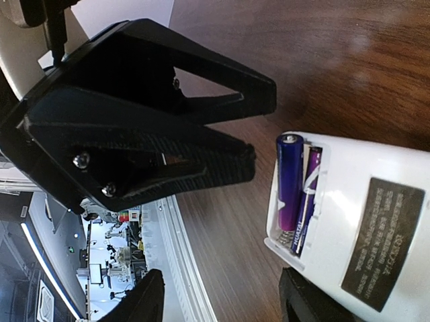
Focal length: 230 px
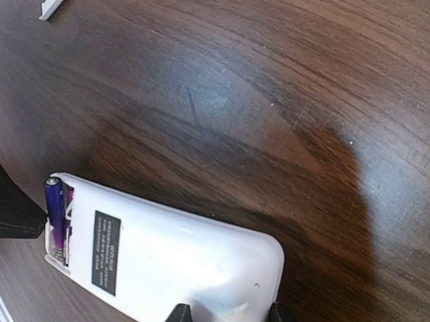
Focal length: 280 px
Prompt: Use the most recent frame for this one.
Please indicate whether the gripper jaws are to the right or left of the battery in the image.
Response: Right

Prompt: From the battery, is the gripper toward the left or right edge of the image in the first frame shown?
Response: Left

